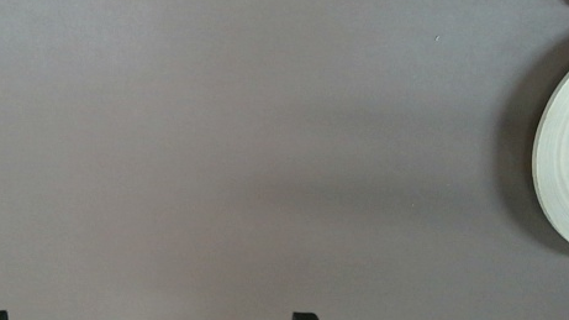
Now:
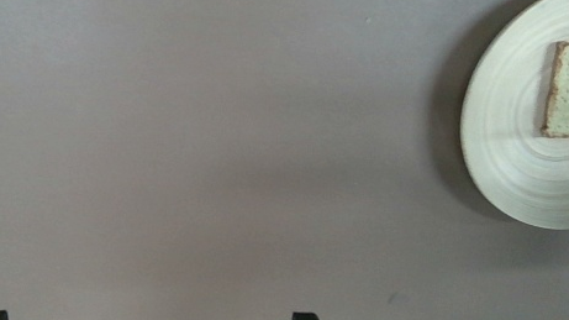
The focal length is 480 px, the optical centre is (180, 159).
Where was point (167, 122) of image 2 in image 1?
[223, 131]
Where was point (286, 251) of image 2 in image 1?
[336, 269]
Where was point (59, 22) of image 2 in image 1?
[124, 27]
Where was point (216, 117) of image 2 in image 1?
[273, 129]
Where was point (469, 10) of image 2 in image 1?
[548, 32]
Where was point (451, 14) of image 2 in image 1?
[527, 35]
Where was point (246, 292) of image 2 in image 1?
[291, 307]
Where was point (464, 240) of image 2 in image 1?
[528, 273]
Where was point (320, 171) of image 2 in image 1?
[376, 190]
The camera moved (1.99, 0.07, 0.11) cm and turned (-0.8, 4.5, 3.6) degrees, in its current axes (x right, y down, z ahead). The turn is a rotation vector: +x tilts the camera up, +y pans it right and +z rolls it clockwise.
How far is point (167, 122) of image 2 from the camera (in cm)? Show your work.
In image 1: (223, 131)
Lens distortion: small
With the camera's turn undone = (223, 131) rotated by (0.8, -4.5, -3.6) degrees = (183, 123)
Shift in x = 183 − 167 = 16 px
Pixels from centre = 183 − 180 = 3 px
Depth = (focal length × move right − pixels from centre × move ahead) ÷ shift = (480 × 1.99 − 3 × 0.11) ÷ 16 = (955.2 − 0.33) ÷ 16 = 954.87 ÷ 16 = 59.7 cm
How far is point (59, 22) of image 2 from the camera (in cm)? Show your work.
In image 1: (124, 27)
Lens distortion: small
With the camera's turn undone = (124, 27) rotated by (0.8, -4.5, -3.6) degrees = (76, 23)
Shift in x = 76 − 59 = 17 px
Pixels from centre = 76 − 180 = -104 px
Depth = (focal length × move right − pixels from centre × move ahead) ÷ shift = (480 × 1.99 − (-104) × 0.11) ÷ 17 = (955.2 − (-11.44)) ÷ 17 = 966.64 ÷ 17 = 56.9 cm
